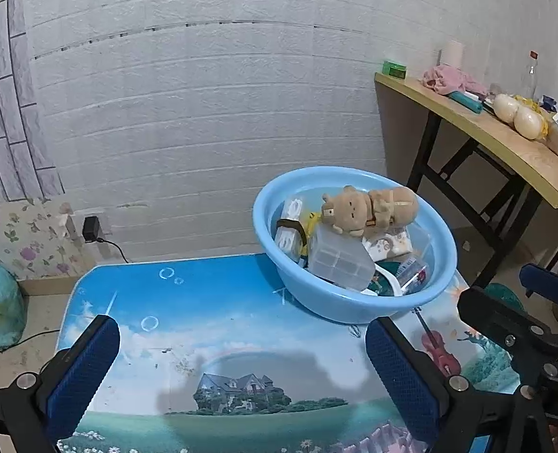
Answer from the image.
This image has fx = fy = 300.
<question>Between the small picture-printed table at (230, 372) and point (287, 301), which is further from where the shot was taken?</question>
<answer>Point (287, 301), by depth.</answer>
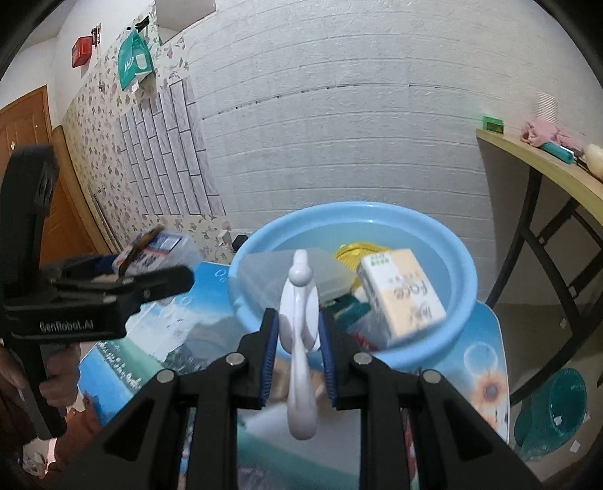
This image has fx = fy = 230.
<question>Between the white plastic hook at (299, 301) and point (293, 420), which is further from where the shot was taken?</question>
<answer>The white plastic hook at (299, 301), by depth.</answer>
